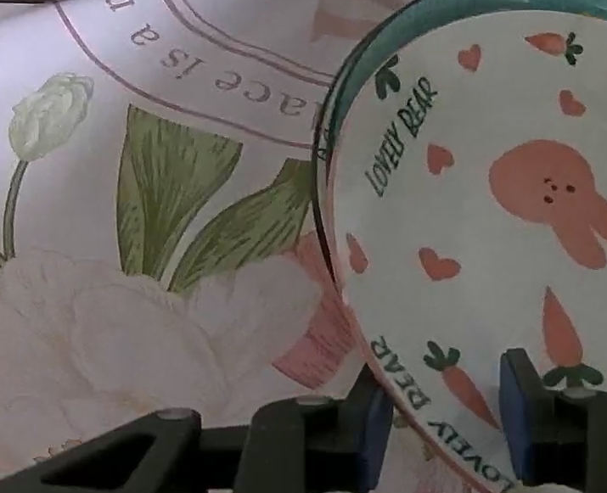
Question: ok so point column 19, row 492 and point column 94, row 143, which one is further away from the camera in this shot
Answer: point column 94, row 143

Question: Give me the direct distance from point column 196, row 122 to point column 94, row 143. Answer in cm.
Answer: 4.0

Question: quick check: point column 312, row 58 or point column 168, row 445 closer to cam?
Answer: point column 168, row 445

Question: Need depth of point column 107, row 10 from the camera. Answer in cm.
Answer: 25.1

